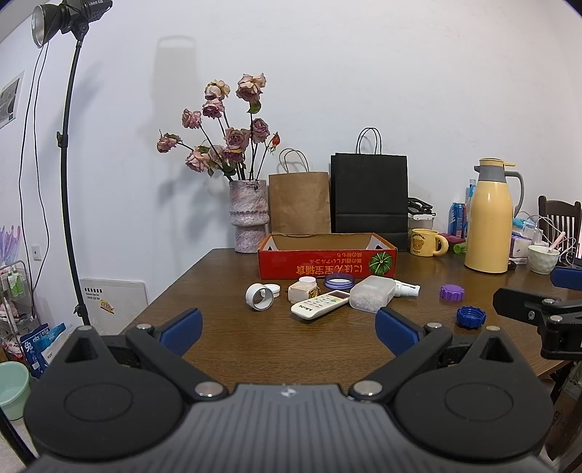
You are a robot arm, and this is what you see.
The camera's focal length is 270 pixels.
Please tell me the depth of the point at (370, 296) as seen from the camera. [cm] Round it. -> 45 centimetres from the camera.
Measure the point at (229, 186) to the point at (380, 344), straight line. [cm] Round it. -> Just about 70 centimetres.
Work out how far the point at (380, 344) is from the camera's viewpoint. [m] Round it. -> I'd say 0.35 metres.
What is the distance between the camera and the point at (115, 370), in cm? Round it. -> About 6 centimetres.
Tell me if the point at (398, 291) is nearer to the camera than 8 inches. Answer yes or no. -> No.
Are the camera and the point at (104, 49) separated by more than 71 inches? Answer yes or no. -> No.
